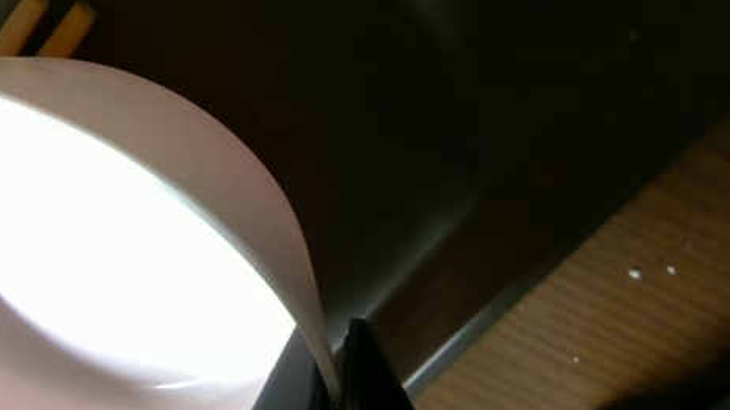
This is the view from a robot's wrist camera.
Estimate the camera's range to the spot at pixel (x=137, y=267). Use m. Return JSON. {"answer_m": 0.115}
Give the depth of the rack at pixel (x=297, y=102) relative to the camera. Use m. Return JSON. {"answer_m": 0.105}
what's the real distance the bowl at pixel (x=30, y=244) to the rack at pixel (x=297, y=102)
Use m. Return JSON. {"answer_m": 0.071}
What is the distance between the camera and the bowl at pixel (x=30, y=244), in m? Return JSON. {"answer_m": 0.113}
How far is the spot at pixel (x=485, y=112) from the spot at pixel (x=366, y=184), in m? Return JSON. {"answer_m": 0.029}
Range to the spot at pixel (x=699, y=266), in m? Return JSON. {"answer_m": 0.119}
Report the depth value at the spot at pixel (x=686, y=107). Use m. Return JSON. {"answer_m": 0.103}
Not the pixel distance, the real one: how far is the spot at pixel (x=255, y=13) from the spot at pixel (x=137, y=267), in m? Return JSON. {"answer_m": 0.063}
